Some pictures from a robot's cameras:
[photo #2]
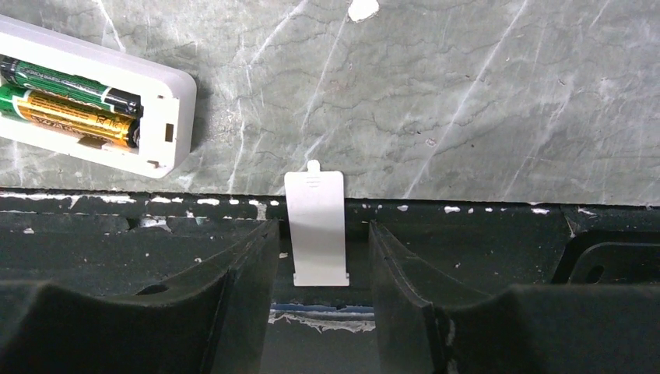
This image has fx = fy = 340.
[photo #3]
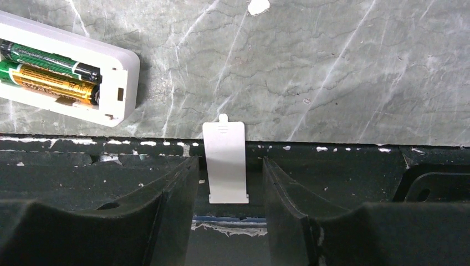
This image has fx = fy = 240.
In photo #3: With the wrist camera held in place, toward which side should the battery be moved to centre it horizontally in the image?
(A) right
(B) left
A
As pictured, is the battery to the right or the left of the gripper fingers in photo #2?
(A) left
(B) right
A
